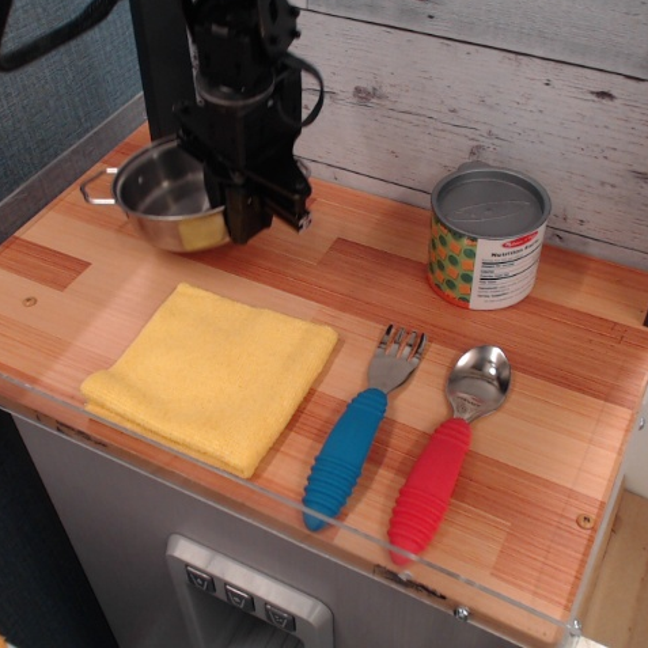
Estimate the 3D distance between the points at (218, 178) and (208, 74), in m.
0.07
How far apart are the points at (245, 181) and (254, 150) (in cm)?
2.1
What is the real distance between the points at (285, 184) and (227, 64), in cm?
6.8
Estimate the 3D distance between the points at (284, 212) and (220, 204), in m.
0.05
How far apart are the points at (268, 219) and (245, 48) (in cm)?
12.8
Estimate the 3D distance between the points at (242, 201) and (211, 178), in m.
0.03
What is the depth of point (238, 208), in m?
0.46
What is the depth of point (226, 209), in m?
0.49
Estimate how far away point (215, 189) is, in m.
0.47
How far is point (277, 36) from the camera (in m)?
0.39
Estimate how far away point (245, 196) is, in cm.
45.0
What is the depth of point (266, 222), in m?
0.50
